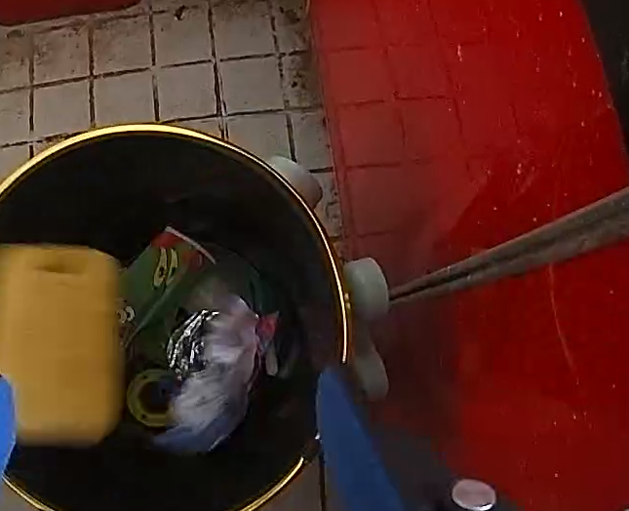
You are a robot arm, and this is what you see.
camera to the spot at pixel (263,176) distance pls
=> About 13.4 inches
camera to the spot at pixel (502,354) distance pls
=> About 10.5 inches
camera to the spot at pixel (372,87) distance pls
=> About 18.7 inches
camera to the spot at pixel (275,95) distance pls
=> About 33.7 inches
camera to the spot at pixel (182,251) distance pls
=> About 19.7 inches
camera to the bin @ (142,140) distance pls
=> About 13.4 inches
